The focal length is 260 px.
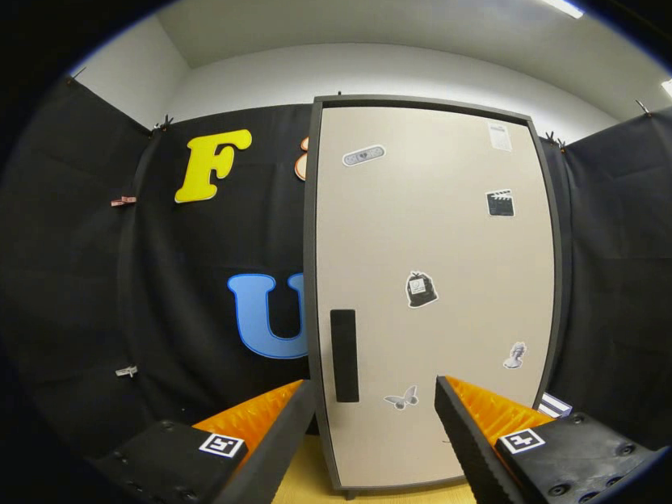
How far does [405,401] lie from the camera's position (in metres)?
0.280

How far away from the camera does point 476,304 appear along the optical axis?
27.7 cm

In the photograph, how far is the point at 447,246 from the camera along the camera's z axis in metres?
0.288

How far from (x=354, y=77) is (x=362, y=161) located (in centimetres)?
86.5

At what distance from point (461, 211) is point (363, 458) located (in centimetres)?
43.9

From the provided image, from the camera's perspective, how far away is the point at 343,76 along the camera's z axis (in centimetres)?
84.8

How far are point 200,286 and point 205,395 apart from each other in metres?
0.421

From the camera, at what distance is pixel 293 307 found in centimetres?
73.8

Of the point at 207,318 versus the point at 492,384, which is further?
the point at 207,318

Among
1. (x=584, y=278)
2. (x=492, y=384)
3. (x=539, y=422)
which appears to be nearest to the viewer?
(x=539, y=422)

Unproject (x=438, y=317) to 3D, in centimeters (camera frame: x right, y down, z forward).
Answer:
(11.8, 8.6, 28.2)

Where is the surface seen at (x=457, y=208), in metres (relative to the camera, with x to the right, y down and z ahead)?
(0.143, -0.062, 0.290)

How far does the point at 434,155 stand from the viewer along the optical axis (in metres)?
0.299

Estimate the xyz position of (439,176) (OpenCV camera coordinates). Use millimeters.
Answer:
(124, -109, 296)

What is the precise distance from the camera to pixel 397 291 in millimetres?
291

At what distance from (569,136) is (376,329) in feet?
4.616

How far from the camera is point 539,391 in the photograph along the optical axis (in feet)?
0.825

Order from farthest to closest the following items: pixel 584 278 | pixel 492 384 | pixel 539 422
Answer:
pixel 584 278
pixel 492 384
pixel 539 422

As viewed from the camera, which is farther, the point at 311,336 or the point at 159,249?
the point at 159,249

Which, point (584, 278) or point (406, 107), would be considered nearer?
point (406, 107)

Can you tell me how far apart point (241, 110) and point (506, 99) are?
3.658ft

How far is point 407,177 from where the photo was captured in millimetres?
301

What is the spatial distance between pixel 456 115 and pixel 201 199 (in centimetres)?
76.7
